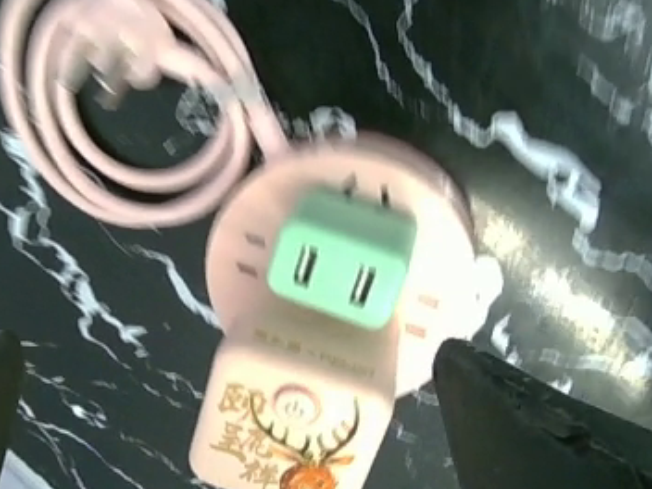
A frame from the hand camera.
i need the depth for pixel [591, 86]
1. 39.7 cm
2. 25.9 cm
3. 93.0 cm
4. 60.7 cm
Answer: 2.
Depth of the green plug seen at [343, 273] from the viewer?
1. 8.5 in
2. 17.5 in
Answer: 1.
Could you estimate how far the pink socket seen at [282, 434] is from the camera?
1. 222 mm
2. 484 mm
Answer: 1.
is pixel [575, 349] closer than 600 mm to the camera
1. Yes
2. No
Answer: 1.
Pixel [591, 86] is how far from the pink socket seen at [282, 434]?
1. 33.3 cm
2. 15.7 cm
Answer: 2.
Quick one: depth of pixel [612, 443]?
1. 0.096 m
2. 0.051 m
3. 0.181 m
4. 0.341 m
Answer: 1.
